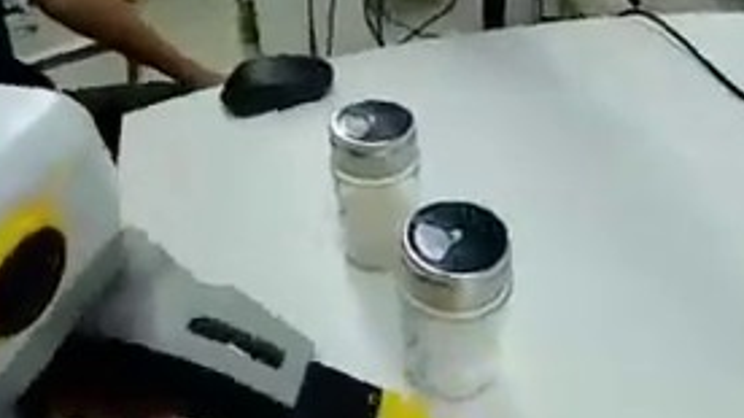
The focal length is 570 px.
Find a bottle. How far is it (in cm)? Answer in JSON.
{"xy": [373, 138], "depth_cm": 27.0}
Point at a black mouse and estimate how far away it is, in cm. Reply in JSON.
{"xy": [265, 84], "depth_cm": 45.4}
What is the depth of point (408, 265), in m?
0.22
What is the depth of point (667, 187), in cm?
37.5
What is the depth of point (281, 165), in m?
0.41
